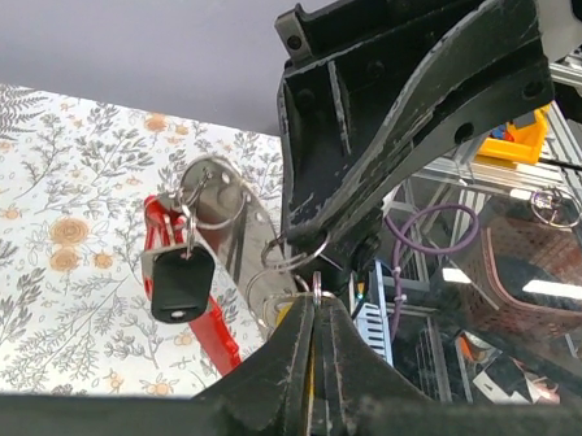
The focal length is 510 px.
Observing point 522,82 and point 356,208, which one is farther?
point 522,82

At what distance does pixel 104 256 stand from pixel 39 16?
0.370 m

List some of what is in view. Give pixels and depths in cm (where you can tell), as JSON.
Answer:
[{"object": "silver plate", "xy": [224, 219], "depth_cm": 16.8}, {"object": "black tag", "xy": [181, 287], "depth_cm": 17.8}, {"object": "small silver ring", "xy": [302, 248]}]

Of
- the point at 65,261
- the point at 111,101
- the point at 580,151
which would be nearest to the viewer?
the point at 65,261

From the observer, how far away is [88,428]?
3.2 cm

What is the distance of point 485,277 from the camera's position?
0.685 m

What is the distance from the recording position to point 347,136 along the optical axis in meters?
0.180

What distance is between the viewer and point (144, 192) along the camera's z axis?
0.655 m

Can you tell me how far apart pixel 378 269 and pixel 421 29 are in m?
0.486

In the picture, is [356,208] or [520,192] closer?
[356,208]

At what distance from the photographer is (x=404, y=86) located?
0.192 metres

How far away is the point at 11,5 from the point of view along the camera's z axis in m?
0.708

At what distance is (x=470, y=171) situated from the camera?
0.848 m

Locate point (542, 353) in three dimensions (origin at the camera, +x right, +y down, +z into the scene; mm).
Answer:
(322, 174, 615)

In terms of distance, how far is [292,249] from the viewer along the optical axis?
166 mm

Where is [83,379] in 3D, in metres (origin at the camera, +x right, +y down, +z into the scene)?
(-0.195, 0.153, 0.479)

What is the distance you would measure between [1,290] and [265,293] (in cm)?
45.3

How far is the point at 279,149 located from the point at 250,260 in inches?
24.00
